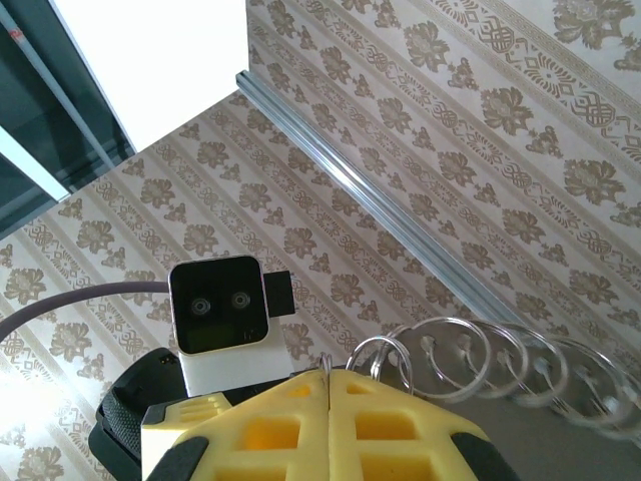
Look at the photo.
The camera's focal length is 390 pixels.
From where the picture was taken, pixel (54, 24) is about 219.9 centimeters away.
The direct distance between pixel (56, 409) and pixel (54, 24) works out to 242.4 centimeters.
Between pixel (56, 409) and pixel (211, 66), the one lying at greater depth is pixel (211, 66).
